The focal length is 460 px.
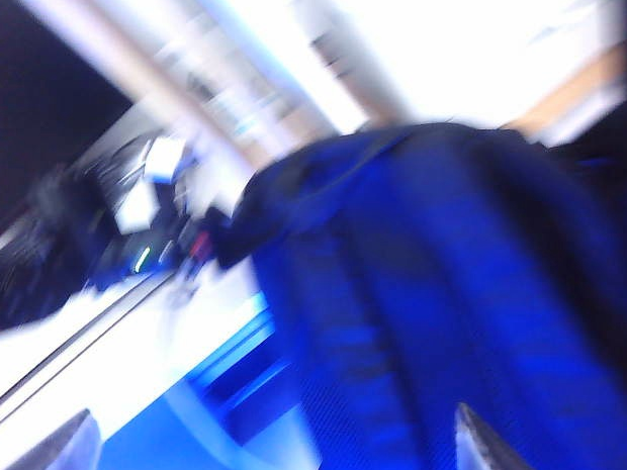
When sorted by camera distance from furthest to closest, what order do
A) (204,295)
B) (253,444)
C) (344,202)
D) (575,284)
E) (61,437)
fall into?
(253,444) → (204,295) → (344,202) → (575,284) → (61,437)

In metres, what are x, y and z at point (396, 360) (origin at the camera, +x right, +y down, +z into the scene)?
(0.070, 0.106, 0.388)

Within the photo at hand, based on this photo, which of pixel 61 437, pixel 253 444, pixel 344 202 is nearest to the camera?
pixel 61 437

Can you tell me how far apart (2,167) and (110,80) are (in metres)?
0.265

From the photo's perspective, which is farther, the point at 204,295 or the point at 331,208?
the point at 204,295

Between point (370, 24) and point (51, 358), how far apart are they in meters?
0.652

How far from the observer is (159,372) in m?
0.564

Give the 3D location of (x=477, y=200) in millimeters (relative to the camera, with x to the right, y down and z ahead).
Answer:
(113, -24, 315)

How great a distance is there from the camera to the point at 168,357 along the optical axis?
57.2 centimetres

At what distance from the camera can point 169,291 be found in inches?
26.32

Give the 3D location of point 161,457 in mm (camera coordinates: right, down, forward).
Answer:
(-357, 522, 1094)

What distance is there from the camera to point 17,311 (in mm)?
376

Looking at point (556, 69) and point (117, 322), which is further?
point (117, 322)

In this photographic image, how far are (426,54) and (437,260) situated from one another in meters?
0.212

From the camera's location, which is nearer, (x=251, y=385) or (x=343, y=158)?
(x=343, y=158)

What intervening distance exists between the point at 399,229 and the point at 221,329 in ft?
0.915

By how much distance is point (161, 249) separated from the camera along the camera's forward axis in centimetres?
41.2

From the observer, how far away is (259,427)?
141.5 centimetres

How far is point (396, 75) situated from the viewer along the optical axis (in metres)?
0.444

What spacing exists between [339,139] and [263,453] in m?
1.212

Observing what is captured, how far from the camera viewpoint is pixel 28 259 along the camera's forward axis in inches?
15.16

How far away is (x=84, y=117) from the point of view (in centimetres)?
84.5

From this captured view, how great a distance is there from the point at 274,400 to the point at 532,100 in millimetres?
1210
